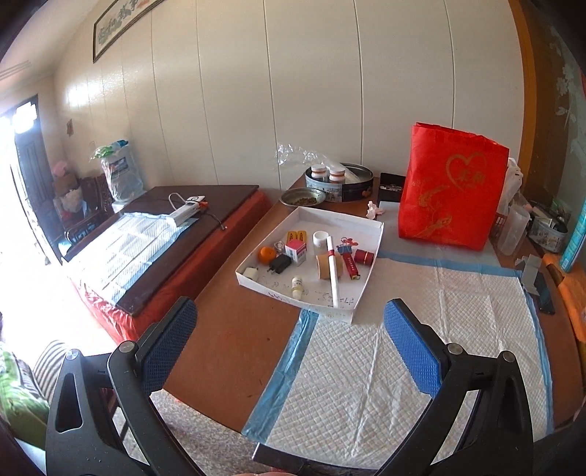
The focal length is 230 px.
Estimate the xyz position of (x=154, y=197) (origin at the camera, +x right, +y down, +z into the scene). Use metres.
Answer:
(-0.830, -0.258, 1.185)

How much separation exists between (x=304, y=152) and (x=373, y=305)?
66.9cm

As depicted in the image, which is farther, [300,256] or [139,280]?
[139,280]

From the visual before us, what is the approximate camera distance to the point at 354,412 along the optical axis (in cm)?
23.6

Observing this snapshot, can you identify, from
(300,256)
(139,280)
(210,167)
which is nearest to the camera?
(300,256)

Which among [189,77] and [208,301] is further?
[189,77]

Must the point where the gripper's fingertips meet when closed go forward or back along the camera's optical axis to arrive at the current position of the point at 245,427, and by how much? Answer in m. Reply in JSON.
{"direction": "forward", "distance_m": 0.096}

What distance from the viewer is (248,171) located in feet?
3.661

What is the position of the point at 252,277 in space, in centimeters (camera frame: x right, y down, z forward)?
(-7.6, 7.7, 45.0)

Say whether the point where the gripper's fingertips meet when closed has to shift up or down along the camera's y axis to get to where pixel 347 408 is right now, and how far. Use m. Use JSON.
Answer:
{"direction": "down", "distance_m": 0.201}

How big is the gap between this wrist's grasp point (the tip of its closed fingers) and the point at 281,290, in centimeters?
32.2

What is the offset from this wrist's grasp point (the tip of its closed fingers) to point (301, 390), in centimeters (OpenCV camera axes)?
(1.8, 18.3, 14.5)

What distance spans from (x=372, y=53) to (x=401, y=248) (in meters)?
0.749

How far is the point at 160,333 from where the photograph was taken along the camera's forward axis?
0.074 m

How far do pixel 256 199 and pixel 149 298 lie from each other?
0.668 m

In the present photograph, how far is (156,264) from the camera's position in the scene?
2.128ft

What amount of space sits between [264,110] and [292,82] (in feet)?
0.601

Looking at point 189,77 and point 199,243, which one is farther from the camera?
point 189,77

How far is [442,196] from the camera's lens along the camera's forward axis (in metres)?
0.432

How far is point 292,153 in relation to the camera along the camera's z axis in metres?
0.888

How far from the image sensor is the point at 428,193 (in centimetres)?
44.4

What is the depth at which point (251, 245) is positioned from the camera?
1.884 ft

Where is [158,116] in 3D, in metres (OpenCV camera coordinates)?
(-0.821, -0.767, 1.082)

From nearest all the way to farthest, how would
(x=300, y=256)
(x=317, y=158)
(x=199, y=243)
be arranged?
(x=300, y=256) < (x=199, y=243) < (x=317, y=158)

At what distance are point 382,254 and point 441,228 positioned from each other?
0.565 feet

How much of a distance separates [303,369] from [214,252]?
55.7 centimetres

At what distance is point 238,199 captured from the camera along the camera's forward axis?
1004mm
